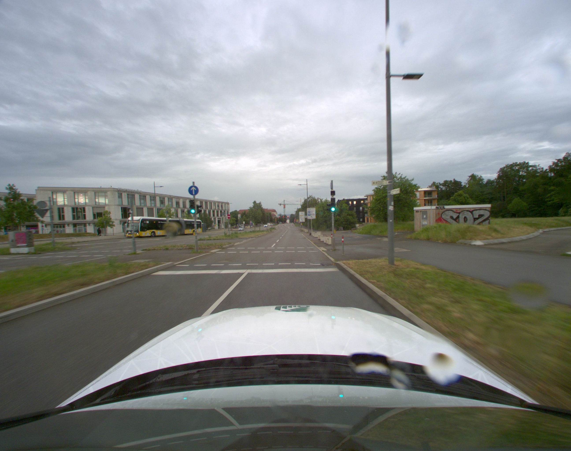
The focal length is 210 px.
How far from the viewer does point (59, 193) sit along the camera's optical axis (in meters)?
55.4

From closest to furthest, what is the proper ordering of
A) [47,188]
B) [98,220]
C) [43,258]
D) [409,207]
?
[43,258], [409,207], [98,220], [47,188]

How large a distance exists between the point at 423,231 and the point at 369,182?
13241mm

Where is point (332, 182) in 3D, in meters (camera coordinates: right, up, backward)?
(2.60, 2.46, -12.74)

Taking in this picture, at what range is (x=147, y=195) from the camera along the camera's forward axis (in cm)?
7051

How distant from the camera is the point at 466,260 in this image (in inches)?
295

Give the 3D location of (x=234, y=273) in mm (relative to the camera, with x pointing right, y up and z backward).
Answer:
(-1773, -1576, -6915)

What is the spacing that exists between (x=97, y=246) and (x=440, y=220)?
1242 inches

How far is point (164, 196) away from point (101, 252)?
7323 centimetres

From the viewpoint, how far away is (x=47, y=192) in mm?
53763

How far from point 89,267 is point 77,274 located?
4.12 ft

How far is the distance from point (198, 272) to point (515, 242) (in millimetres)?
17686

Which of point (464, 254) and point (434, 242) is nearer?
point (464, 254)

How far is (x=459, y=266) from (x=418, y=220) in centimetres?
1719

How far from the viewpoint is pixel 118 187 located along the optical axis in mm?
60619

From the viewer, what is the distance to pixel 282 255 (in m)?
11.0

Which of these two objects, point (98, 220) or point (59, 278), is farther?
point (98, 220)

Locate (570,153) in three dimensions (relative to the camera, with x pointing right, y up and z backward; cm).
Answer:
(10027, 2489, -7629)

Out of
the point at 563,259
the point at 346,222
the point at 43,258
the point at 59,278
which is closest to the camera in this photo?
the point at 59,278

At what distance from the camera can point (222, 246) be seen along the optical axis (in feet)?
49.3

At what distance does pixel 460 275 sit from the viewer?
568 cm

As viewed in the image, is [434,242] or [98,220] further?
[98,220]

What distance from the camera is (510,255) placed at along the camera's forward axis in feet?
26.4
